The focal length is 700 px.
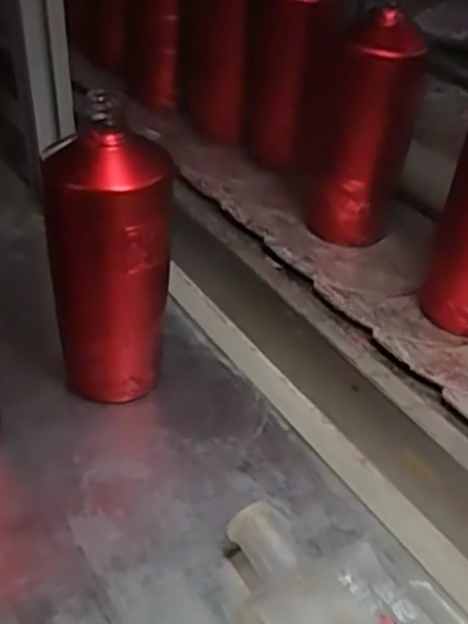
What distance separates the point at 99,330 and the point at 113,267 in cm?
6.1

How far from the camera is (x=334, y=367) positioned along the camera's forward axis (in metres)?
0.551

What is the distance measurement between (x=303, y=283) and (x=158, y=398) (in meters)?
0.178

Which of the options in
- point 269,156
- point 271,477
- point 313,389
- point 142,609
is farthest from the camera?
point 269,156

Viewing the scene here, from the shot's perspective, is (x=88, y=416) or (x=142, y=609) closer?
(x=142, y=609)

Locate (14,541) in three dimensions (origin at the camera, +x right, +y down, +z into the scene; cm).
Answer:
(-13.5, 14.1, 41.3)

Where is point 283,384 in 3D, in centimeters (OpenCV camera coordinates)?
(4.3, 6.4, 60.7)

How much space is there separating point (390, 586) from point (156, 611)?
0.136 meters

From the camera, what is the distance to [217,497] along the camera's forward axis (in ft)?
1.518

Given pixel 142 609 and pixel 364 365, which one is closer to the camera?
pixel 142 609

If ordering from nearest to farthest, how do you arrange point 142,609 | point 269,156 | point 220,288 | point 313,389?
1. point 142,609
2. point 313,389
3. point 220,288
4. point 269,156

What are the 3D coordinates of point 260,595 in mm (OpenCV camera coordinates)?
(14, 153, 362)

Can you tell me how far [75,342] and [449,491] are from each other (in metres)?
0.288

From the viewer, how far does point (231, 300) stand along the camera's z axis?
2.272 ft

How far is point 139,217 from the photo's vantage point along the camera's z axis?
16.72 inches

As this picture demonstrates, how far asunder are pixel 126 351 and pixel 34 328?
0.137 meters

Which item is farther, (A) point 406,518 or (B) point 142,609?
(A) point 406,518

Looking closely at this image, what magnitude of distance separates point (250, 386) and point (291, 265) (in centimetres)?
13.9

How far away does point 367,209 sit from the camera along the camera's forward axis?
660mm

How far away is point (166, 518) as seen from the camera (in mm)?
444

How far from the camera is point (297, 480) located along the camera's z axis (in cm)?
48.5

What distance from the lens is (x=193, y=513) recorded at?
0.449 metres

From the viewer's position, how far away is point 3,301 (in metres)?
0.647
